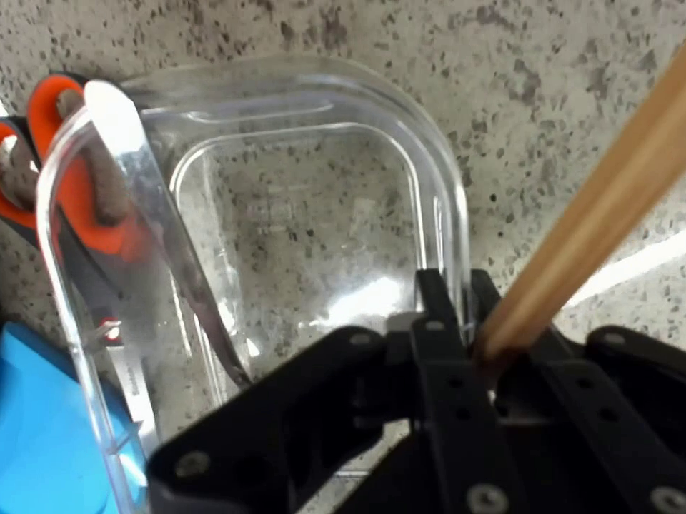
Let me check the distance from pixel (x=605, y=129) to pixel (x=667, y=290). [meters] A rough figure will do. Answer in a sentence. Pixel (x=605, y=129) and pixel (x=667, y=290) are 0.07 m apart.
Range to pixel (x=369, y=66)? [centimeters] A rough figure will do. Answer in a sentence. Pixel (x=369, y=66) appears at a camera distance of 21 cm.
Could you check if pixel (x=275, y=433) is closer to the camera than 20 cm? Yes
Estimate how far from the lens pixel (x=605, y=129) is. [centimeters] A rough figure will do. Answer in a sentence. The range from the camera to pixel (x=605, y=129) is 20 cm.
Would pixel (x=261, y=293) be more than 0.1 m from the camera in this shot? Yes
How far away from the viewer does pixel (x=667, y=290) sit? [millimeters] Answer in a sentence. From where the picture was taken, pixel (x=667, y=290) is about 204 mm away.
